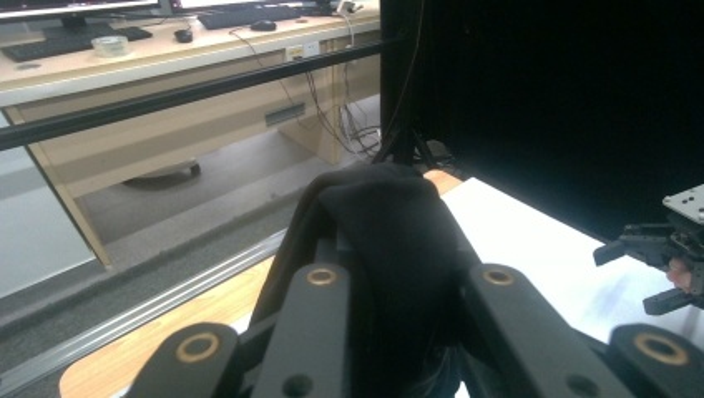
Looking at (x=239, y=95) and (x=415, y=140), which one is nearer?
(x=239, y=95)

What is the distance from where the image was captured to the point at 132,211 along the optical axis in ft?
5.59

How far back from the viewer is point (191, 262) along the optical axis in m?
1.45

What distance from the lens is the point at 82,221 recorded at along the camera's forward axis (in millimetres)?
1282

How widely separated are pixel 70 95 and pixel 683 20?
71.35 inches

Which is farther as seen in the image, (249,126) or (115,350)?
(249,126)

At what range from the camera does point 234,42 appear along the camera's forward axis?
1.36m

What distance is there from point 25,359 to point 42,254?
334 millimetres

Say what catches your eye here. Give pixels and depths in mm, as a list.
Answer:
- garment (391, 249): 81 mm

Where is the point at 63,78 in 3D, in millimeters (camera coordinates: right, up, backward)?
(-867, 363, -1074)

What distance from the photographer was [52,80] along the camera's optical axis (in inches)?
41.77

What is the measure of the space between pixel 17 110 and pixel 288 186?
106.9 cm

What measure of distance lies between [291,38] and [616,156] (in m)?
1.32

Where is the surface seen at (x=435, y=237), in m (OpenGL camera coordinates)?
(0.019, -0.009, -0.084)

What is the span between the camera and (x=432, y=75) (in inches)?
65.02

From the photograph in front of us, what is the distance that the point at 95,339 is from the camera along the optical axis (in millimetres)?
1176

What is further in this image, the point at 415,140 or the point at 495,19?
the point at 415,140

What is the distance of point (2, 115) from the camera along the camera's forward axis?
1023 millimetres
